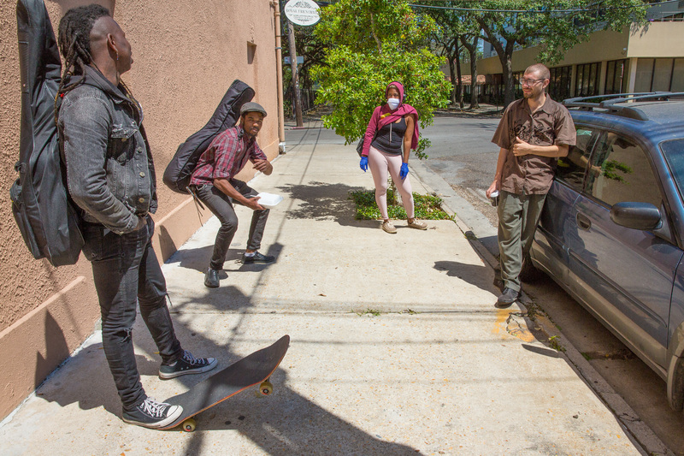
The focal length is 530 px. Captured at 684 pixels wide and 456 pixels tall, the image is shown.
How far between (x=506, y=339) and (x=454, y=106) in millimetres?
43519

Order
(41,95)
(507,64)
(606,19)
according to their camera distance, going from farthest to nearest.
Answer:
(507,64) → (606,19) → (41,95)

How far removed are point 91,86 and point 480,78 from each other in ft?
156

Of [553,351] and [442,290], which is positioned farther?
[442,290]

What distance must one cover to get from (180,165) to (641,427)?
12.9ft

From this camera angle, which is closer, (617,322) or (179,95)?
(617,322)

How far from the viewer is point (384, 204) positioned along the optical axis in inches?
261

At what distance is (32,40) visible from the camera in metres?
2.32

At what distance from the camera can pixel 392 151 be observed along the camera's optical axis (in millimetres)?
6422

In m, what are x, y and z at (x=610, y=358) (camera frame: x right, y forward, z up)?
(1.92, 3.78, -0.93)

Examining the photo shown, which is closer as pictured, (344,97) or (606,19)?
(344,97)

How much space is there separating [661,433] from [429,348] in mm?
1448

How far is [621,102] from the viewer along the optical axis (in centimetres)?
454

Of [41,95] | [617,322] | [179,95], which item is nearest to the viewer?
[41,95]

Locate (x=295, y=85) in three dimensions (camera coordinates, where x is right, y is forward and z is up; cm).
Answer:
(-205, 2331, 626)

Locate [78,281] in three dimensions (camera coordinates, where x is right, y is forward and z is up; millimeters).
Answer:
(-1850, 3711, -372)

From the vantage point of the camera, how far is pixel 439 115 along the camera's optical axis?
106ft

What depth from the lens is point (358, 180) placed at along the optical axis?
33.7ft

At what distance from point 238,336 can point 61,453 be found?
57.4 inches

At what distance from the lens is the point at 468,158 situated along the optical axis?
13.2 meters

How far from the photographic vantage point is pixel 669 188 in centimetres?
319

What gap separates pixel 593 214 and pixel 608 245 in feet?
1.07

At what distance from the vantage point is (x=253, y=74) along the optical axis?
10867 mm
